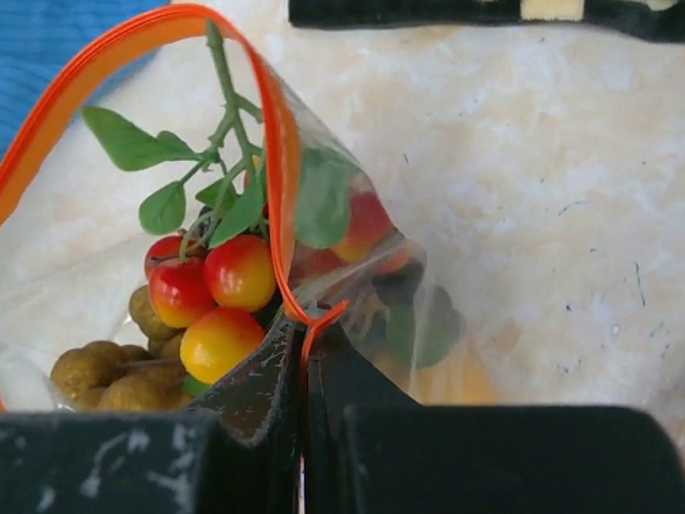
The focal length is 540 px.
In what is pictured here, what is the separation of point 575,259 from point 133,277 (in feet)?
0.98

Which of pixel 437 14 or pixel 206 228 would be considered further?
pixel 437 14

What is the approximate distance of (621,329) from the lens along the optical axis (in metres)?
0.29

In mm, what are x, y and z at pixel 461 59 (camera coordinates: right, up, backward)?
(77, 128, -344)

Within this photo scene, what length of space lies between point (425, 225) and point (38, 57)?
35.6cm

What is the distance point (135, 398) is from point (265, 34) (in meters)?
0.30

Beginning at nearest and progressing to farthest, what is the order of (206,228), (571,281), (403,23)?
(206,228), (571,281), (403,23)

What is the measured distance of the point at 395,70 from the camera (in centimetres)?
35.7

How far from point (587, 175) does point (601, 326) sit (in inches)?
3.41

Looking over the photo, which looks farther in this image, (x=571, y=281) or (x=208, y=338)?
(x=571, y=281)

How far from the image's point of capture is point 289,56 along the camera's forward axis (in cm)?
38.3

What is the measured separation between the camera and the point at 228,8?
1.332 ft

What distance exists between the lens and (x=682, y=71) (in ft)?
1.00

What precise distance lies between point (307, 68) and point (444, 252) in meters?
0.16

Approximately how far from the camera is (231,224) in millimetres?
182

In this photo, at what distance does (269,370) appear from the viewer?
9.8 centimetres

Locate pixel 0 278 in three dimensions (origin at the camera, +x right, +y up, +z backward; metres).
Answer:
(-0.284, -0.018, -0.431)

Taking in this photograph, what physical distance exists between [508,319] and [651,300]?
0.07 m

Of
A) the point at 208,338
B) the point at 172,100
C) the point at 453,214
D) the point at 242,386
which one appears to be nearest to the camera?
the point at 242,386

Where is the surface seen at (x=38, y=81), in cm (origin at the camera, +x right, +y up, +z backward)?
(-24.7, 14.3, -41.9)

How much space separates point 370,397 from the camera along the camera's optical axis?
8.6cm

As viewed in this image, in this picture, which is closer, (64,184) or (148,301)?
(148,301)

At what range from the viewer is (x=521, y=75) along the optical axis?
0.33 meters
